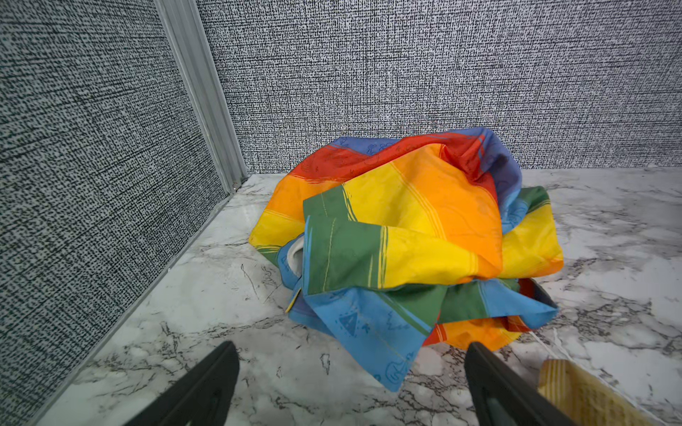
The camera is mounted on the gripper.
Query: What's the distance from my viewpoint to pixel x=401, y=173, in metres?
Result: 0.239 metres
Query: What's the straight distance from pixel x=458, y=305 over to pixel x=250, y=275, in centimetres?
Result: 22.0 centimetres
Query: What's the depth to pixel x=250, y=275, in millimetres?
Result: 277 millimetres
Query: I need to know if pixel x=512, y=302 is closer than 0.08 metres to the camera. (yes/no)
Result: No
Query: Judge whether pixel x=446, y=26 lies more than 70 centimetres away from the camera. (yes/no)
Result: No
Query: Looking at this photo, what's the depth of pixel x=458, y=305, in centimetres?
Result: 17.4 centimetres
